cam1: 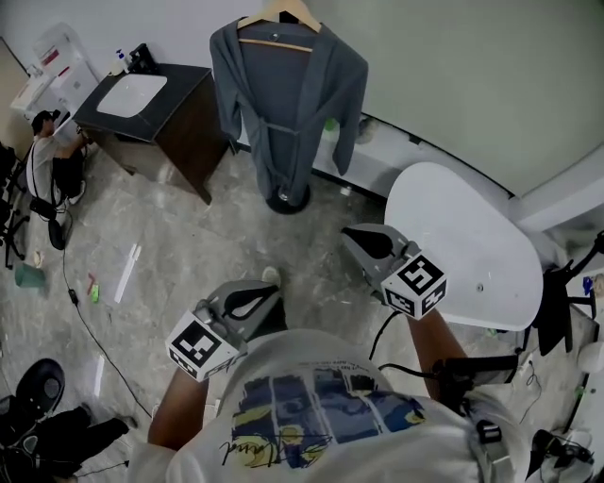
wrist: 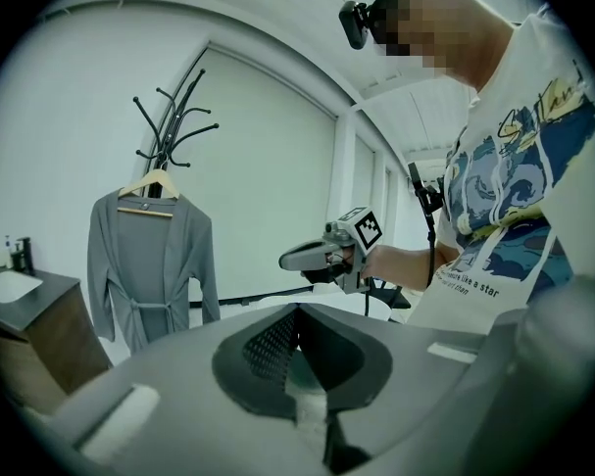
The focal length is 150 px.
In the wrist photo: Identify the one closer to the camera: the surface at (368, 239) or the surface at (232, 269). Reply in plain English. The closer one is the surface at (368, 239).
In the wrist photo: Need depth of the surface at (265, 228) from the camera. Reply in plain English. 112.7 cm, roughly.
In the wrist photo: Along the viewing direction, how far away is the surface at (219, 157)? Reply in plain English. Depth: 82.7 cm.
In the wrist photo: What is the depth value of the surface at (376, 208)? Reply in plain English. Maybe 200.8 cm.
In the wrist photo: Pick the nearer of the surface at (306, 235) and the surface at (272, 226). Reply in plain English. The surface at (272, 226), I think.
